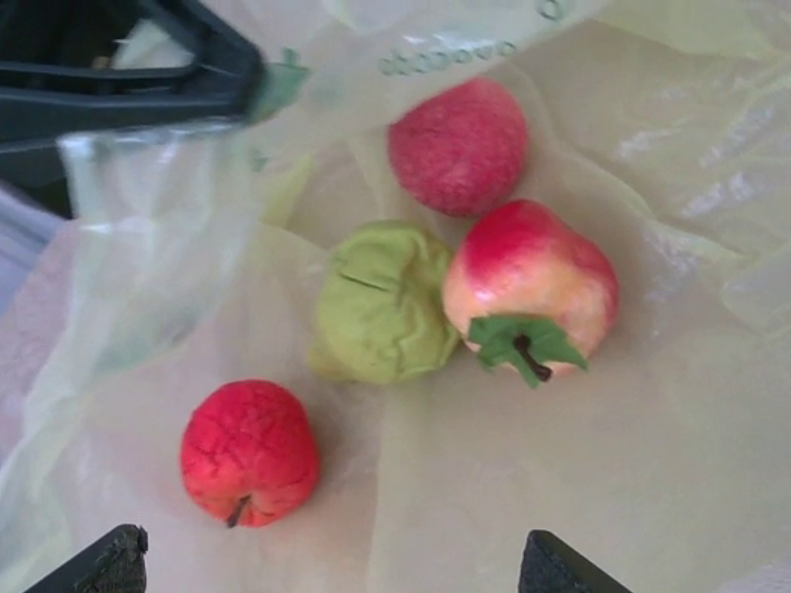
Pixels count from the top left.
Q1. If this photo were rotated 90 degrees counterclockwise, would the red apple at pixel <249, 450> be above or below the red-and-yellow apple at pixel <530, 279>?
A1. below

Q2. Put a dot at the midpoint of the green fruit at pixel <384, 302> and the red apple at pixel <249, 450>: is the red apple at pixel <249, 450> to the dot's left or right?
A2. left

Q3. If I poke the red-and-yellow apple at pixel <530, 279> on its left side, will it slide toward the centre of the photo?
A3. no

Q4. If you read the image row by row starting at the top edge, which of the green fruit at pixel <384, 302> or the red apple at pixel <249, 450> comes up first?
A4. the green fruit

